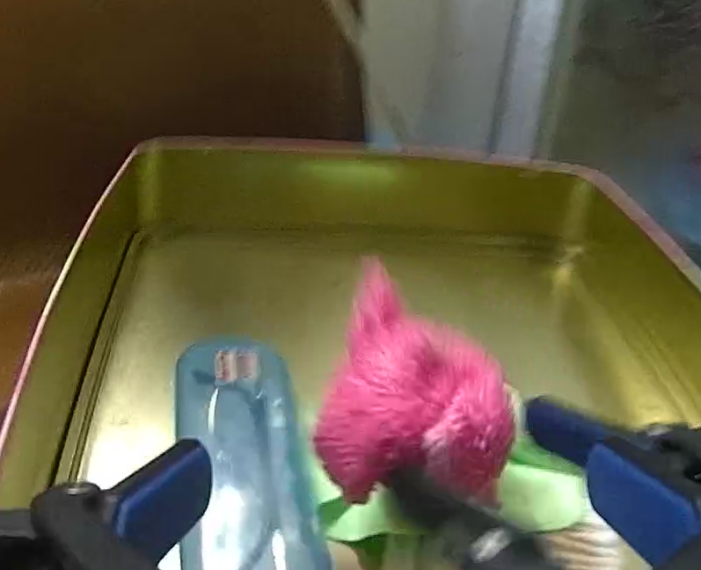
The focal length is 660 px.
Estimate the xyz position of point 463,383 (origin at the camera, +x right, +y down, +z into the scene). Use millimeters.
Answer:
(28, 24, 158)

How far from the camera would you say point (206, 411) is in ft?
0.81

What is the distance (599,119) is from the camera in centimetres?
50.2

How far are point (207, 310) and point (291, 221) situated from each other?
0.322 feet

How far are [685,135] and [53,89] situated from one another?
1.442 ft

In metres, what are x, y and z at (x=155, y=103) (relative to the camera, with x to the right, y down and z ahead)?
(-0.125, -0.115, 0.392)

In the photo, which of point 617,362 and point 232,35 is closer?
point 617,362

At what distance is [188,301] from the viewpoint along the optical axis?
365mm

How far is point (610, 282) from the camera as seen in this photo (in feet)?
1.32

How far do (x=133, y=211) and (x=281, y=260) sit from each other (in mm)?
98

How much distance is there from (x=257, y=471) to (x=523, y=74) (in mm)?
439

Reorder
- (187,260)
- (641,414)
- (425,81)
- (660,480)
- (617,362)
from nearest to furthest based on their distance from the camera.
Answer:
(660,480), (641,414), (617,362), (187,260), (425,81)

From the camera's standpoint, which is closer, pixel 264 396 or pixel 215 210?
pixel 264 396

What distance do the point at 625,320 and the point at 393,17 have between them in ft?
1.02

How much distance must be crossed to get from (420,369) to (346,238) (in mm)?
284

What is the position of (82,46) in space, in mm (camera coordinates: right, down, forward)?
(-161, -140, 347)

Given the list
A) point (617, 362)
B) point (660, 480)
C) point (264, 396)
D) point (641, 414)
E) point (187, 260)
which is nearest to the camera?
point (660, 480)

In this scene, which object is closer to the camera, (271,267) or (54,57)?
(54,57)

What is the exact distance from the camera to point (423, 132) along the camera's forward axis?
23.49 inches

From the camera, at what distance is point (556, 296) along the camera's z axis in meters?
0.41

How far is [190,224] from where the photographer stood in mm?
421

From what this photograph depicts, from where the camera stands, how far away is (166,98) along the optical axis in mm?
395

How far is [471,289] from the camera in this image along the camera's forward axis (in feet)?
1.34
